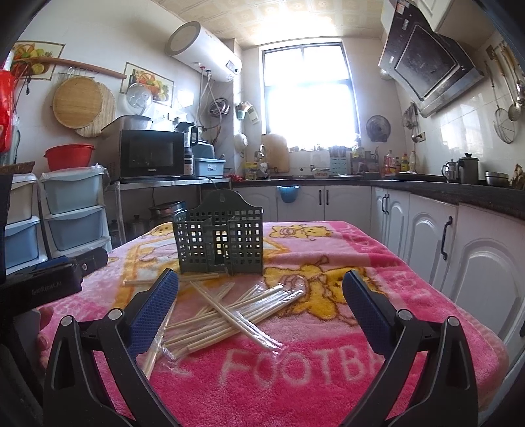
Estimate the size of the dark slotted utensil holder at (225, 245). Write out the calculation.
True span: about 17.2 cm
Edges: (218, 189), (218, 271)
Apparent span = 271 - 189 = 82 px
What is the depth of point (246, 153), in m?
2.318
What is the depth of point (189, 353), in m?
0.172
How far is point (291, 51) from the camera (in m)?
2.069
